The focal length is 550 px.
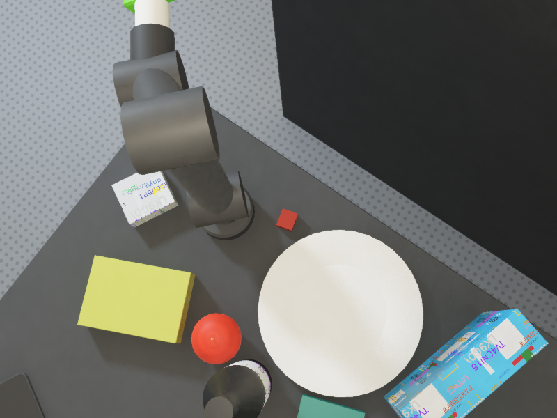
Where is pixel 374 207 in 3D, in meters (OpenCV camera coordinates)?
(0.300, -0.003, 1.727)

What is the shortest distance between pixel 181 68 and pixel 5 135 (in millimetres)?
1388

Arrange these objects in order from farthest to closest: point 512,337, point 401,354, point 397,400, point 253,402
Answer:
1. point 401,354
2. point 397,400
3. point 512,337
4. point 253,402

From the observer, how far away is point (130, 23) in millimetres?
1906

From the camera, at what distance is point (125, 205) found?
91.2 cm

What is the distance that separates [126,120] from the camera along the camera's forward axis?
20.27 inches

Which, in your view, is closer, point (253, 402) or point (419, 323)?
point (253, 402)

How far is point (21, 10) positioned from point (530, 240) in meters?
1.81

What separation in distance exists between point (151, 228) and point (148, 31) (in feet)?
1.18

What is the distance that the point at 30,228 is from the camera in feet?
5.79

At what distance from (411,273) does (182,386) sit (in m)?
0.40

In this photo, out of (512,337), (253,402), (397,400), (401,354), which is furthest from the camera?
(401,354)

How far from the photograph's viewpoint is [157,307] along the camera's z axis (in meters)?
0.86

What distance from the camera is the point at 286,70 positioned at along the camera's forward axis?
4.767 ft

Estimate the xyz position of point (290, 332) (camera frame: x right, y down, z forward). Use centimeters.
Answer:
(1.9, 19.6, 87.6)

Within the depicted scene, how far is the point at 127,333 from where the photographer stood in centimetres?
85.9

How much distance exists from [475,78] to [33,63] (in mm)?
1530

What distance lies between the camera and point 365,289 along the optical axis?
0.89m

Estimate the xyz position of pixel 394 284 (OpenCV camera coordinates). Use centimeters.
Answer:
(18.5, 12.1, 88.1)

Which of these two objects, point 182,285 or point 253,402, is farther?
point 182,285

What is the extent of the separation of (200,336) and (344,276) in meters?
0.25

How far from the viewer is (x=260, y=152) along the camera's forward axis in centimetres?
95.0

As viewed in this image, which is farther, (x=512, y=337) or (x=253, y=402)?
(x=512, y=337)
